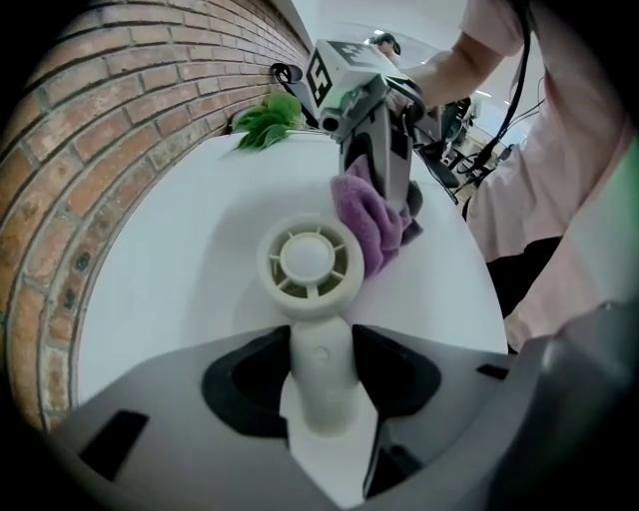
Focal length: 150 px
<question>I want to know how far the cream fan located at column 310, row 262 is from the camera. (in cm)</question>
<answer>Close to 8.3 cm.</answer>
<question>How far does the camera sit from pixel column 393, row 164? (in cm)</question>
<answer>That's 10.0 cm.</answer>
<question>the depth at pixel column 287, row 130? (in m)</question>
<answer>Maybe 0.272 m.</answer>
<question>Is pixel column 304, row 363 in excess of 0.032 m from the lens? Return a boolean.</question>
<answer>true</answer>
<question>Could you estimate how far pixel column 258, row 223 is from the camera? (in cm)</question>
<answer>Maybe 15.8 cm.</answer>
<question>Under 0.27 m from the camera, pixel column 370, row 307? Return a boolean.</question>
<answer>true</answer>
